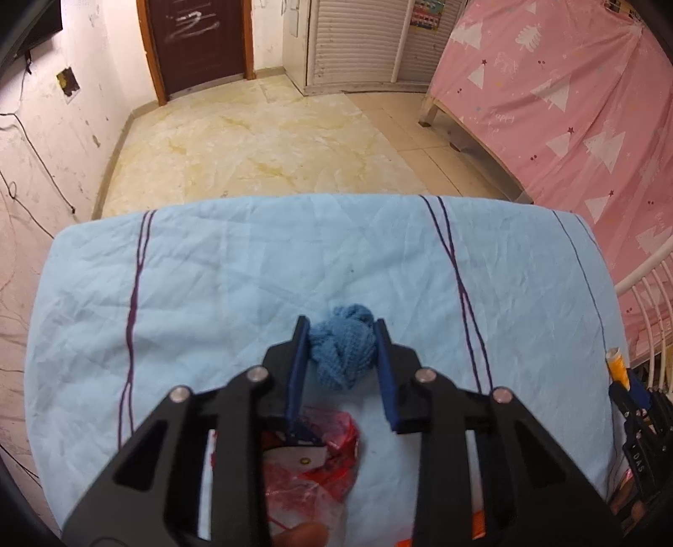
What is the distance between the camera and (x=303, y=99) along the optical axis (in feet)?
5.248

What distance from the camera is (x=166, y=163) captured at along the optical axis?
1193 millimetres

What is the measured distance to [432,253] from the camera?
0.156 metres

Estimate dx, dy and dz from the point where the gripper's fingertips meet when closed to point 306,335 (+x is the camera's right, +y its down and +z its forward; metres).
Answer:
(-0.014, -0.006, -0.027)

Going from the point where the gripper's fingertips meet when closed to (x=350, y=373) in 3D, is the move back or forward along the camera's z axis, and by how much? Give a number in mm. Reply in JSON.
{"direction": "back", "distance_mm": 33}

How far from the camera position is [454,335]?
13.3 centimetres

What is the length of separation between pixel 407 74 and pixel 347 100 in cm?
67.9

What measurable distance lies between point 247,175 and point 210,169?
0.230 m

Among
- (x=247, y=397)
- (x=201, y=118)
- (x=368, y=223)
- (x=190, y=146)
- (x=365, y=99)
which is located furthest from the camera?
(x=365, y=99)

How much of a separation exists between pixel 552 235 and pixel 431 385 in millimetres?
217

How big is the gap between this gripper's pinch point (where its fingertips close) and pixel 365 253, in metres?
0.048

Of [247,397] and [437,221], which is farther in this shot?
[437,221]

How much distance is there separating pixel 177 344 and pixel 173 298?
27 millimetres

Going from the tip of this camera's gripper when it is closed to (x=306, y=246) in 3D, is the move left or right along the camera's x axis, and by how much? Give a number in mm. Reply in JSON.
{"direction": "left", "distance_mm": 20}

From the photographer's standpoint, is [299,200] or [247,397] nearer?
[247,397]

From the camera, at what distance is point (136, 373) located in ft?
0.328

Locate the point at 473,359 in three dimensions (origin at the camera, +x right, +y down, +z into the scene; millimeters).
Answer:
(76, 54, 127)

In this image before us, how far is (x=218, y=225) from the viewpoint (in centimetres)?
14.8

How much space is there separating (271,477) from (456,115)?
1710mm

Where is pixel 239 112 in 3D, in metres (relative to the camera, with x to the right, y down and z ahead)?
(-0.698, -1.064, 1.473)

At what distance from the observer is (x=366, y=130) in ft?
4.808

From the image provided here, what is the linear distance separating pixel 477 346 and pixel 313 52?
192.2 centimetres

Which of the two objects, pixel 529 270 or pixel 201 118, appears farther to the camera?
pixel 201 118

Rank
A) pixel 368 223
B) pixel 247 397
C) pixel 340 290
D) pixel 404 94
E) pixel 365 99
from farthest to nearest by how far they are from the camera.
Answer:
1. pixel 404 94
2. pixel 365 99
3. pixel 368 223
4. pixel 340 290
5. pixel 247 397

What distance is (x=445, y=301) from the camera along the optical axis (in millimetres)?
142

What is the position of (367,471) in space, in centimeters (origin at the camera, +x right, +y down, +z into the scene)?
(1.3, 9.9, 9.5)

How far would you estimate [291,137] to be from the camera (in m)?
1.359
